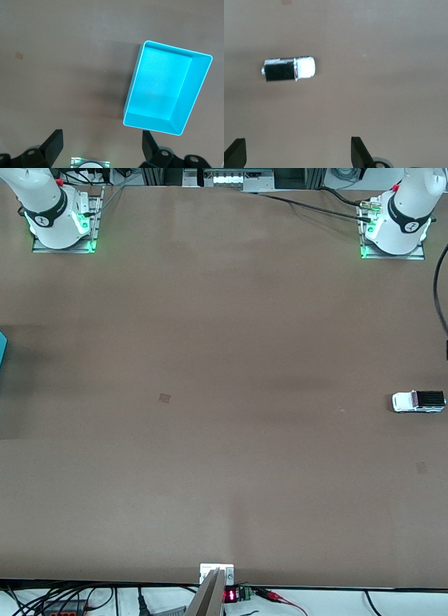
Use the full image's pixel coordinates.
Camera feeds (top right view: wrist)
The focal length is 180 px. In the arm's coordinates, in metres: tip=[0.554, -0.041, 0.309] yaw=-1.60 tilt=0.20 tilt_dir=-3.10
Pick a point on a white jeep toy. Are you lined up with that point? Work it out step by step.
White jeep toy: pixel (288, 68)
Where the gripper would land: (304, 65)
Offset right in the image ≈ -0.038 m
Offset up in the image ≈ -0.003 m
Image right, in the arm's axes = (cos(yaw), sin(yaw)) = (cos(-1.60), sin(-1.60)) = (-0.029, -1.000)
Image up, in the arm's axes = (-sin(yaw), cos(yaw)) = (1.000, -0.029)
Move = offset right · image right + offset up · image up = -0.038 · (-0.029, -1.000) + (-0.003) · (1.000, -0.029) = (-0.002, 0.038) m
Goal = tip + move = (0.554, -0.041) + (-0.002, 0.038) = (0.552, -0.003) m
Distance to move = √((-0.002)² + 0.038²) = 0.038 m
Lined up (within 0.02 m)? 0.038 ≥ 0.02, so no
